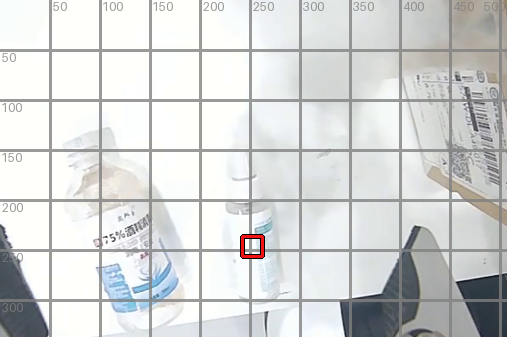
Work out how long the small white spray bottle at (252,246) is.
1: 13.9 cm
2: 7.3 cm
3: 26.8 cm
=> 1: 13.9 cm
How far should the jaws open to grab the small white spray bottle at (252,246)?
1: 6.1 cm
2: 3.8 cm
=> 2: 3.8 cm
